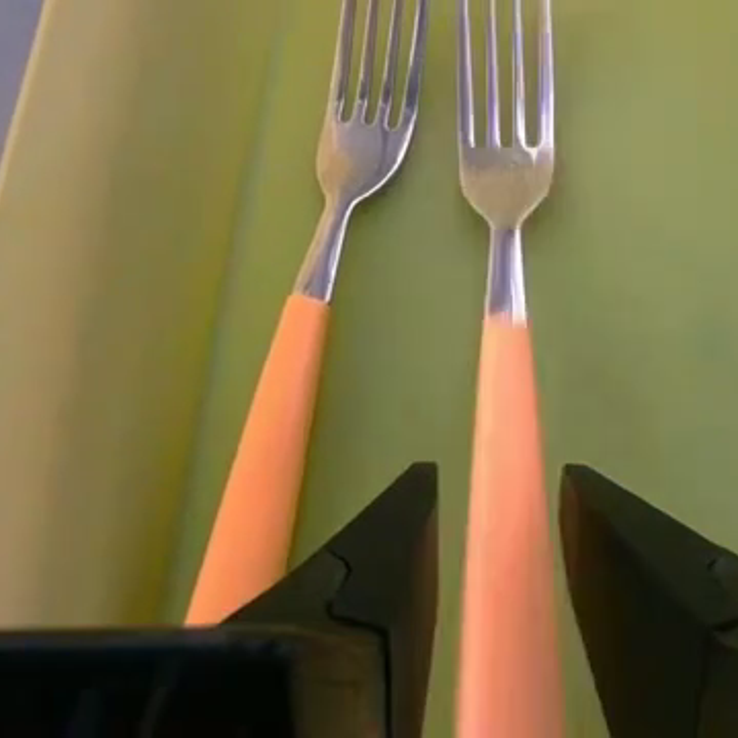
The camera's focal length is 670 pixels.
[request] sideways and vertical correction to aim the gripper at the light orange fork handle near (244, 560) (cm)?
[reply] 5.1 to the left / 2.8 down
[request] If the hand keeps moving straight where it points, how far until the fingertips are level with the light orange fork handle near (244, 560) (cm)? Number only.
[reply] 1.9
